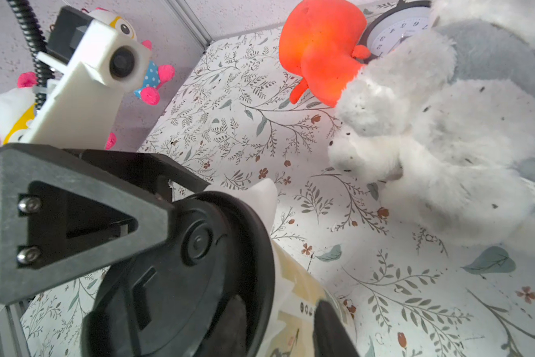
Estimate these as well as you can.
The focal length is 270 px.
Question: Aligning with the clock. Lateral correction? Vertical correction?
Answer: Right 15.7 cm; up 8.5 cm.

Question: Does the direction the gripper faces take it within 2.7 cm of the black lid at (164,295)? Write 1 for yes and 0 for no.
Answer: 0

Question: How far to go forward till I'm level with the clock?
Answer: 34.0 cm.

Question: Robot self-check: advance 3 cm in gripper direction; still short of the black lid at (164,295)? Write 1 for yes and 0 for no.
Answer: 0

